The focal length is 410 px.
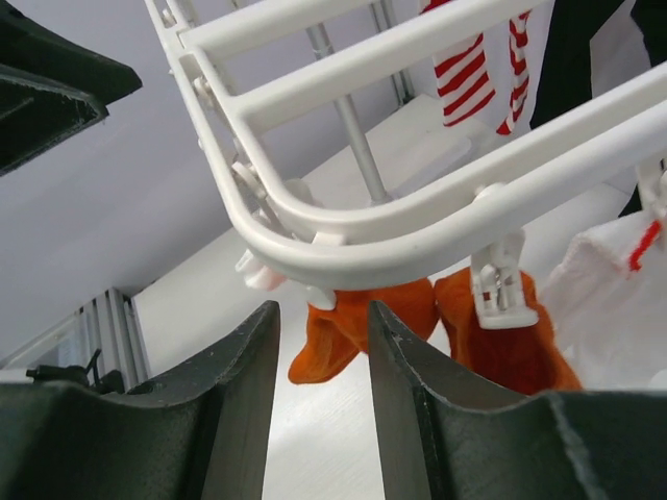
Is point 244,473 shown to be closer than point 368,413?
Yes

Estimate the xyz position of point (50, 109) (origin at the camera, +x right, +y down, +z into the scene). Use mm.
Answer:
(-155, -79, 222)

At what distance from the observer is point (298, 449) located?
49.2 cm

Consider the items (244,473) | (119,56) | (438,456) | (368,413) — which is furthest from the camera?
(119,56)

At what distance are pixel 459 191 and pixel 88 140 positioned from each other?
693mm

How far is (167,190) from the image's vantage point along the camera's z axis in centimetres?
75.9

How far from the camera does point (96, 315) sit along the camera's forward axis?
781mm

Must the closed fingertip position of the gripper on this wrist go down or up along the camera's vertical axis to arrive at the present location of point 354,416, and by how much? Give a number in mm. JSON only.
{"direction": "down", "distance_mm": 176}

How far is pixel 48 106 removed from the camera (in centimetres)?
22.0

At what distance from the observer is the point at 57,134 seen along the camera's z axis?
231 mm

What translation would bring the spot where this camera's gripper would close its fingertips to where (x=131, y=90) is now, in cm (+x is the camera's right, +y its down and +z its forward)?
(-12.4, -12.4, 10.7)

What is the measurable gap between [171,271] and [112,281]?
13.6cm

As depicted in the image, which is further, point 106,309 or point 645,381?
point 106,309

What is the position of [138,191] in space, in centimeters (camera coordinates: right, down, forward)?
(-35.3, -11.3, 73.3)

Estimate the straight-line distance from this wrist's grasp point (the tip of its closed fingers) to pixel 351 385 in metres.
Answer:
0.395

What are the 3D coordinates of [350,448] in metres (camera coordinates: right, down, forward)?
(0.020, 0.226, 0.471)

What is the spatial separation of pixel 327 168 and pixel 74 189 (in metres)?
0.444

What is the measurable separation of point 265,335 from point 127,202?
733 millimetres

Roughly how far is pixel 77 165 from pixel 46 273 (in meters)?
0.226

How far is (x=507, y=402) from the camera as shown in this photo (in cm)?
6.7

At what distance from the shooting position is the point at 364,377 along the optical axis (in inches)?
20.28

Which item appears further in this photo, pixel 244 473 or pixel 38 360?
pixel 38 360

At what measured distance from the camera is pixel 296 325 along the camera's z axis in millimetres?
601

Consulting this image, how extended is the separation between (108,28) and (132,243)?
1.229ft

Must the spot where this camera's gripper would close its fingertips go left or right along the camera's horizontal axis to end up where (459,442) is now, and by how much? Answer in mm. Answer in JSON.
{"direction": "right", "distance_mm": 19}

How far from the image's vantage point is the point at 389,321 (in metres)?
0.118

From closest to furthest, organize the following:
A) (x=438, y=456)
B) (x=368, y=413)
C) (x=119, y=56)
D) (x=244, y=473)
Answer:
1. (x=438, y=456)
2. (x=244, y=473)
3. (x=368, y=413)
4. (x=119, y=56)
